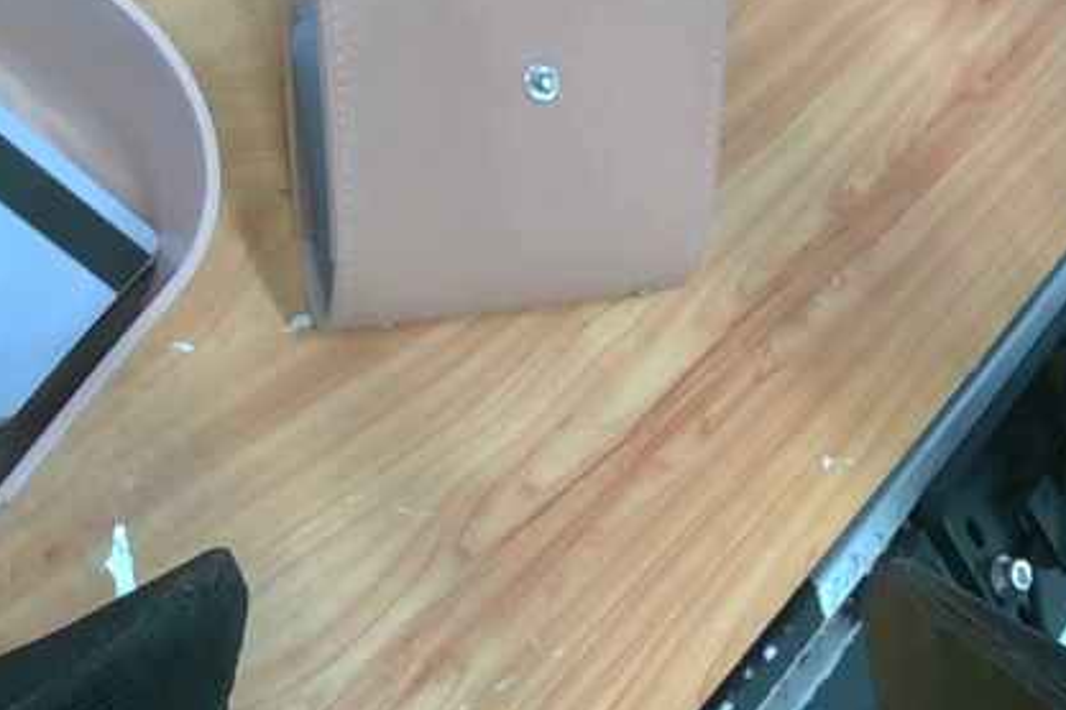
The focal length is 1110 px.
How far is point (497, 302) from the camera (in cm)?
25.7
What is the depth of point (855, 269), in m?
0.35
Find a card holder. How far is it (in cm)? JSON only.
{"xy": [507, 77], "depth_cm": 23.7}
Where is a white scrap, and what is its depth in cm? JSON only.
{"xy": [116, 555], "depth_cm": 21.2}
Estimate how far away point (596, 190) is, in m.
0.26
